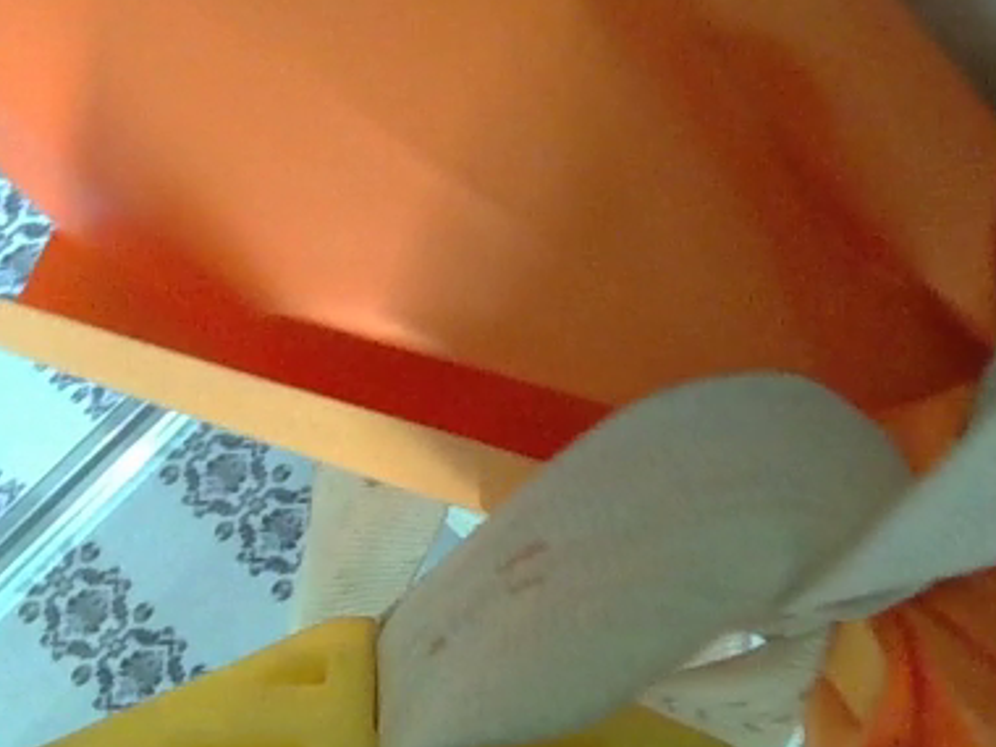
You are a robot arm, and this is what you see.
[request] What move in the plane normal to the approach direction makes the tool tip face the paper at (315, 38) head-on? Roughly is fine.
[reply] Left: 0 centimeters / up: 6 centimeters
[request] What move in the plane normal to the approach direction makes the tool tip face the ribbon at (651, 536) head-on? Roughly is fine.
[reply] Right: 2 centimeters / up: 3 centimeters
